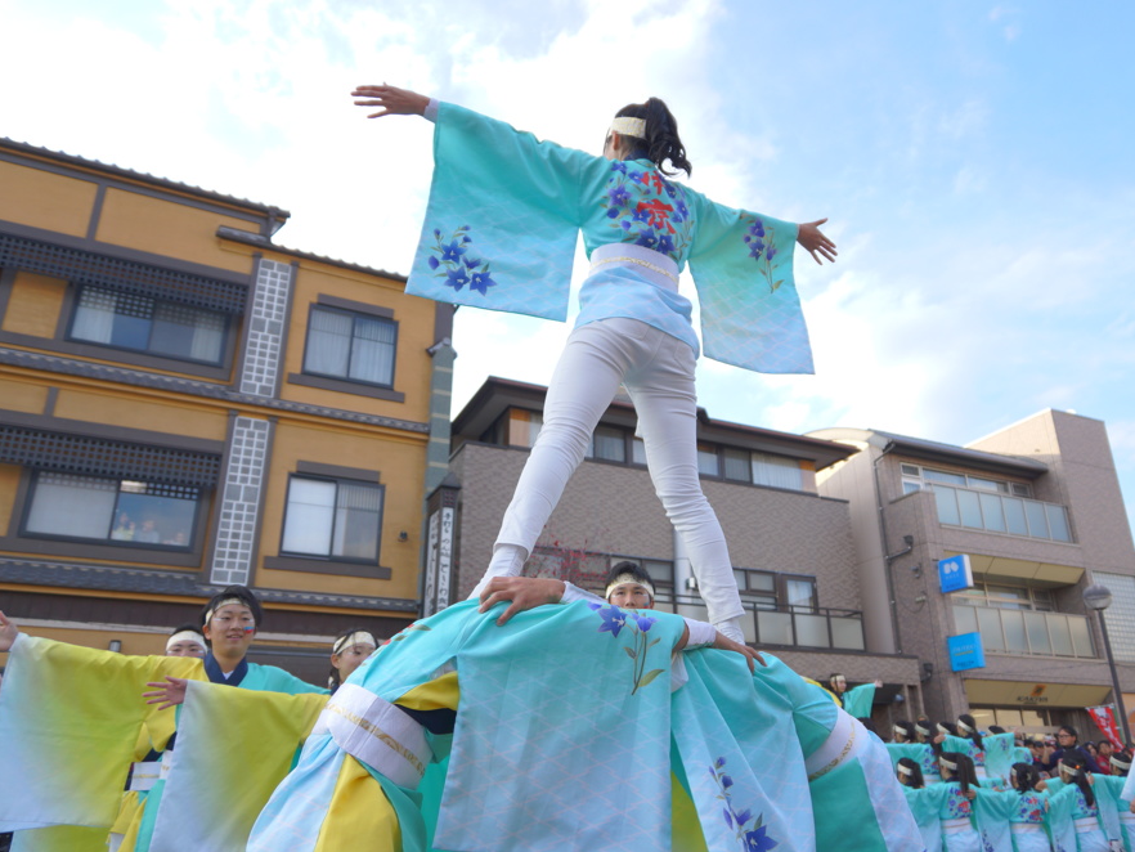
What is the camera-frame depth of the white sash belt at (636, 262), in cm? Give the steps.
Edges: (590, 254), (679, 273)
Actual size parallel to the image plane ≈ 33.6 cm
Size in the image = √((679 − 590)² + (273 − 254)²) = 91 px
Focal length ≈ 850 px
Depth = focal length × actual size ÷ size in the image = 850 × 33.6 ÷ 91 = 313.8 cm
